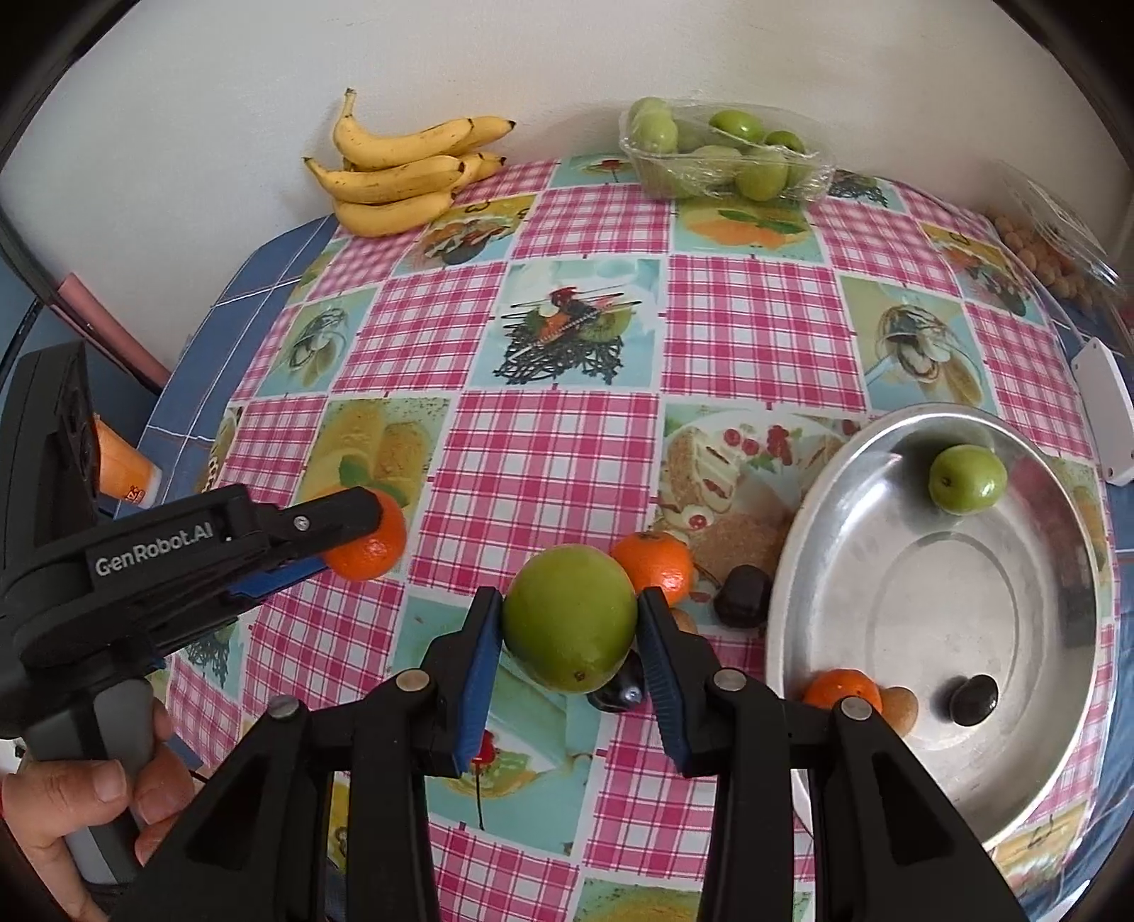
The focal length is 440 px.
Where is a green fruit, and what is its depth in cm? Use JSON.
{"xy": [568, 622], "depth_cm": 10.0}
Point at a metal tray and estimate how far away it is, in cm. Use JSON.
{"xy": [891, 587], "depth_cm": 16.7}
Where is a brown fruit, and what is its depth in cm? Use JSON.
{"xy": [899, 702], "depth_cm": 13.0}
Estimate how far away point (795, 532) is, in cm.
16.1
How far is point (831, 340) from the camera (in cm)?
22.5
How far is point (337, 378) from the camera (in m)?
0.31
